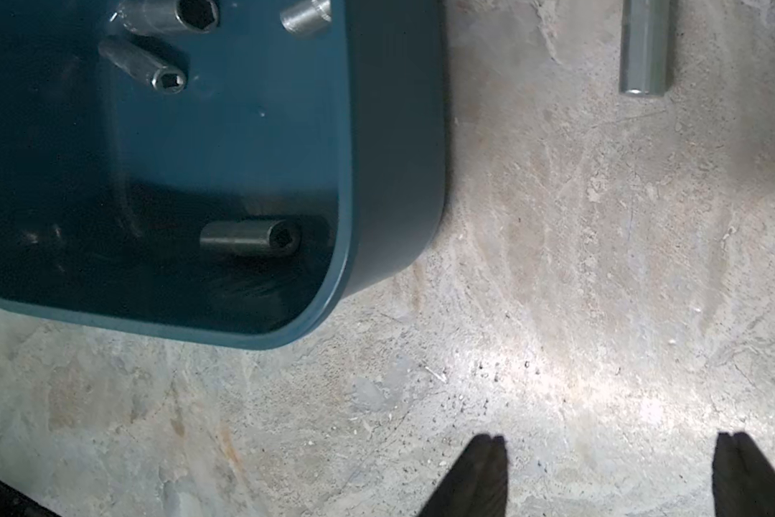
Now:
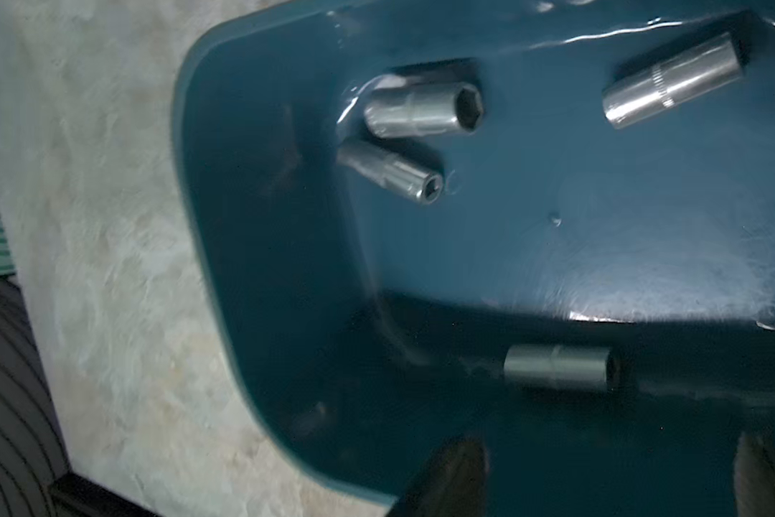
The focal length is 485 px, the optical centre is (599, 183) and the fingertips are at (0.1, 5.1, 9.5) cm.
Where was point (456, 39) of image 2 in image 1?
out of view
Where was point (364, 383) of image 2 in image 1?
[97, 251]
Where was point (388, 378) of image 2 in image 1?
[119, 248]
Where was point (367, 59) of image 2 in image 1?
out of view
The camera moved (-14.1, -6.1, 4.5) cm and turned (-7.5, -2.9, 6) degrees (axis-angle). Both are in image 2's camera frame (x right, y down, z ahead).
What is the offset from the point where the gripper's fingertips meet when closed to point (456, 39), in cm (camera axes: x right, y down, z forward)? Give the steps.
Match in image 1: out of view, so can't triangulate
Depth by eye ≈ 18.6 cm
Right of the camera ≈ -5.5 cm
Down from the camera ≈ -5.2 cm
From the fingertips = (right, down, depth) - fingertips = (-5.5, -5.2, 18.6) - (0.1, 5.1, 9.5) = (-5.6, -10.3, 9.1) cm
Would the fingertips close on that exact spot? no
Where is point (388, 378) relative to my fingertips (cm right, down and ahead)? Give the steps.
Match in image 1: (119, 248)
Lens distortion: small
With the camera's turn undone = (119, 248) rotated by (7.5, 2.9, -6) degrees = (177, 228)
Parallax in x = 177 - 388 = -211 px
Pixels from centre = 177 - 599 = -422 px
Depth = (focal length × move right - pixels from centre × move ahead) / parallax = (485 × (-14.1) - (-422) × 4.5) / (-211) = (-6838.5 - (-1899)) / (-211) = -4939.5 / (-211) = 23.4 cm
Right of the camera ≈ -10.2 cm
Down from the camera ≈ 8.8 cm
From the fingertips = (right, down, depth) - fingertips = (-10.2, 8.8, 23.4) - (0.1, 5.1, 9.5) = (-10.3, 3.7, 13.9) cm
Would the fingertips close on that exact spot? no
